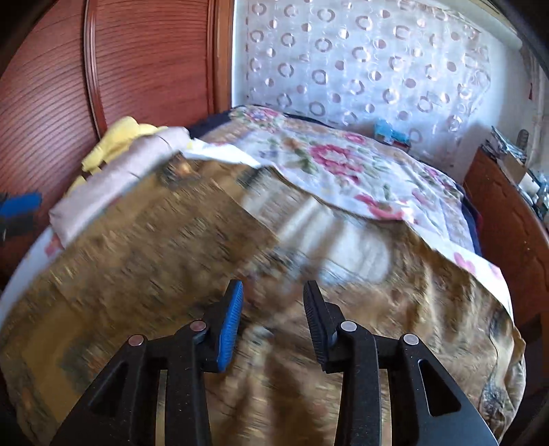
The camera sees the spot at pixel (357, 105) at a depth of 143 cm.
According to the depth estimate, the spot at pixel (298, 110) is 167 cm from the camera.
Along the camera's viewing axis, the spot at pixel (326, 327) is 7 cm out.
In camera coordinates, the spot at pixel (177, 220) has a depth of 15 cm.
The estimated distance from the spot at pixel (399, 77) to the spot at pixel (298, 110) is 96 cm.
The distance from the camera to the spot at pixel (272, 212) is 17 cm.
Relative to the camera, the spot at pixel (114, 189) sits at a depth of 18 cm.
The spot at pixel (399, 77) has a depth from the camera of 110 cm.
